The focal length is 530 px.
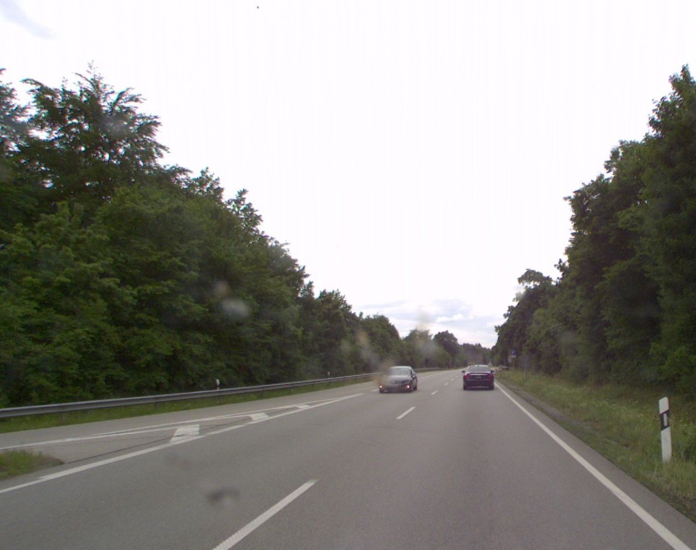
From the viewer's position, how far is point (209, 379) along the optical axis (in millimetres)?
31183

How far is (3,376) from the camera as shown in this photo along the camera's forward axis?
77.2ft

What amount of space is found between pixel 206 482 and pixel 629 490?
17.7 ft

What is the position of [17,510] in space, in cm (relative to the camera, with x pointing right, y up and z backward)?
(-351, -259, -639)

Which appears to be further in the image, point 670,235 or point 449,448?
point 670,235

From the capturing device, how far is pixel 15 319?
23598 millimetres

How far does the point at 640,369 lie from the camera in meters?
20.2

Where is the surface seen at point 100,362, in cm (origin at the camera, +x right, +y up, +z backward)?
(-1043, -399, -2585)

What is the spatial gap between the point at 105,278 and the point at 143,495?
25.3 m

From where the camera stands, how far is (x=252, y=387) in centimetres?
3626

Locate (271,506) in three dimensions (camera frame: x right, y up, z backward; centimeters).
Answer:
(-80, -247, -573)

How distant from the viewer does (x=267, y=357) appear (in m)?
36.9

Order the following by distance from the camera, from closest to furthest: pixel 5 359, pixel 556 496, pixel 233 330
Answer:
1. pixel 556 496
2. pixel 5 359
3. pixel 233 330

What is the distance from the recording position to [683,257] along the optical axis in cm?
1258

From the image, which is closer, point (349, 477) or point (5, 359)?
point (349, 477)

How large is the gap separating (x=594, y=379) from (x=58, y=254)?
26927mm

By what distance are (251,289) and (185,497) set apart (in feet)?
97.5

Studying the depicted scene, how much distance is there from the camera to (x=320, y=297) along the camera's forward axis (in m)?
56.7

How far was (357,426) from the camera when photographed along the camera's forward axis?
43.3 ft

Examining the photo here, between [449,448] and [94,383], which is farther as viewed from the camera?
[94,383]

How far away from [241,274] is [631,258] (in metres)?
22.9

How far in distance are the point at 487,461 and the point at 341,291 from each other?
231 ft

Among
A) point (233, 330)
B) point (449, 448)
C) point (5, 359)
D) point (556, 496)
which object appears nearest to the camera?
point (556, 496)
